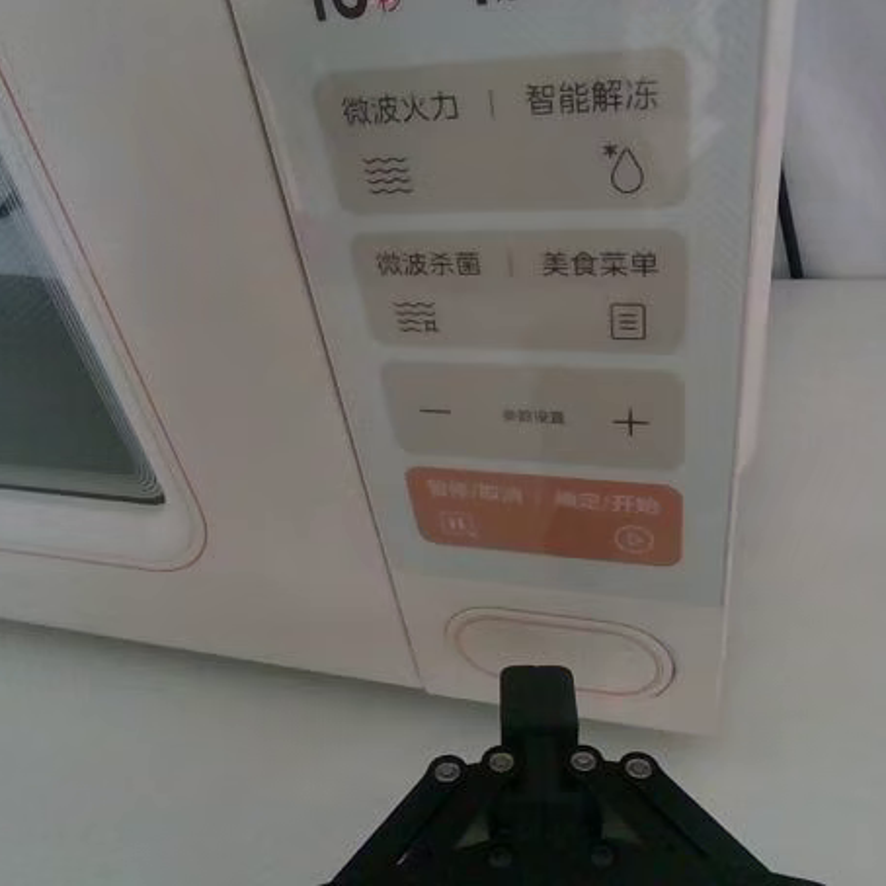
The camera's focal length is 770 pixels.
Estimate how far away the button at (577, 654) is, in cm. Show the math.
Actual span ≈ 5.6 cm
Edges: (448, 636), (674, 668)
Span in pixels = sqrt((674 - 448)^2 + (668 - 636)^2) = 228 px
Depth = focal length * actual span / span in pixels = 770 * 5.6 / 228 = 18.9 cm
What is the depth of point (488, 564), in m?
0.176
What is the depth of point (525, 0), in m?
0.105
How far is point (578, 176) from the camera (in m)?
0.118
